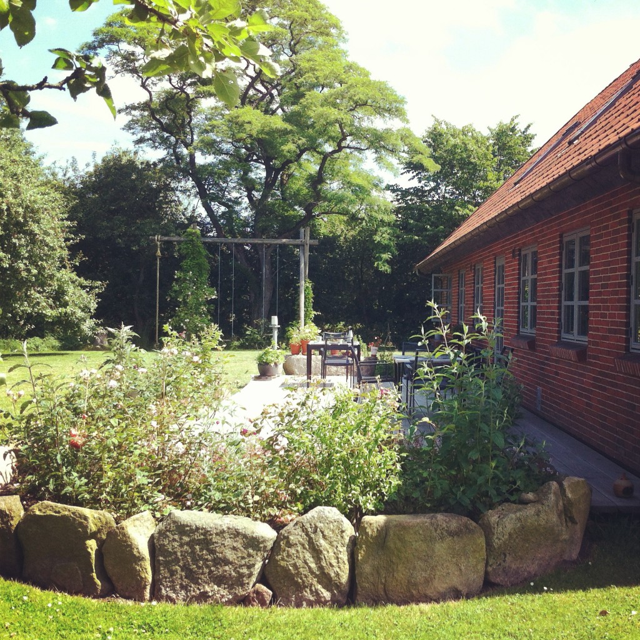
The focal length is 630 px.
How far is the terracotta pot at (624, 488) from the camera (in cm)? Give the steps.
Opposite edges: (623, 474), (623, 498)
True size ≈ 15.5 cm
Size in pixels = 498 − 474 = 24 px
Depth = focal length × true size ÷ size in pixels = 630 × 15.5 ÷ 24 = 406.9 cm
